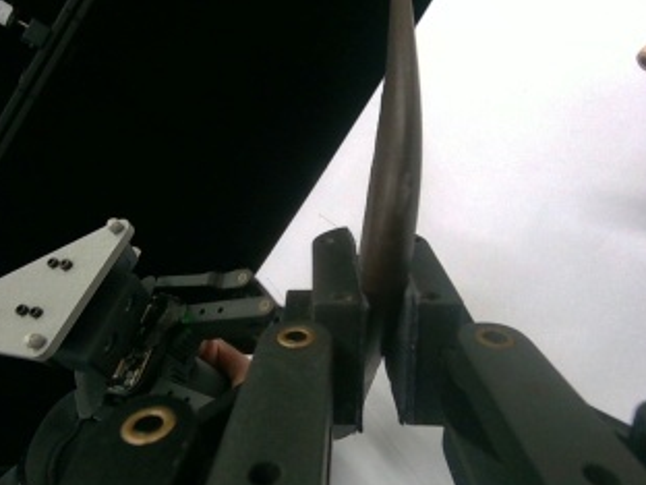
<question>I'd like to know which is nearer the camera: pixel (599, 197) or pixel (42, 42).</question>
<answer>pixel (599, 197)</answer>
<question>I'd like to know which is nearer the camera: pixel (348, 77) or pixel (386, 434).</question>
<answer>pixel (386, 434)</answer>
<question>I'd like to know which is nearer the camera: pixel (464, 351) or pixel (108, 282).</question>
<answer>pixel (464, 351)</answer>
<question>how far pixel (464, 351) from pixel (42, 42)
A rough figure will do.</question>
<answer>104 cm</answer>
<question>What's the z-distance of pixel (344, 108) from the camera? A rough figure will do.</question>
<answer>114 cm</answer>
